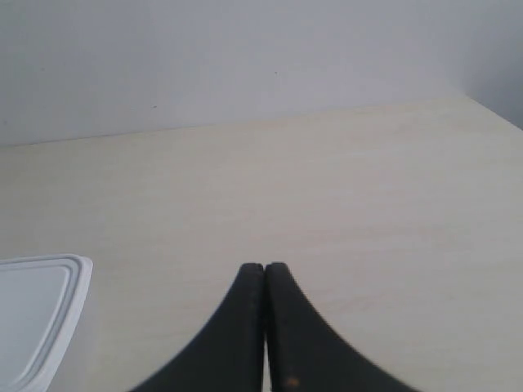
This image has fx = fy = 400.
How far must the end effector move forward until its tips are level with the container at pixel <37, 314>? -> approximately 4.9 in
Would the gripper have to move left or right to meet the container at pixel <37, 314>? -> left
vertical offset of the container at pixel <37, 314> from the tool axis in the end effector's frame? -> down 4.1 in
